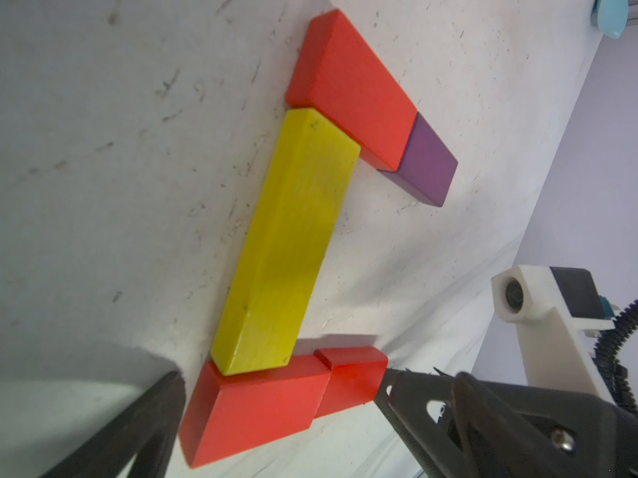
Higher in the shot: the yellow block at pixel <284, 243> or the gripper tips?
the yellow block at pixel <284, 243>

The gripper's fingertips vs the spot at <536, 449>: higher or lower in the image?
higher

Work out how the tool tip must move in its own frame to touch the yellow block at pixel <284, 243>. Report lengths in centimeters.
1.3 cm to the left, then 4.3 cm up, then 2.0 cm forward

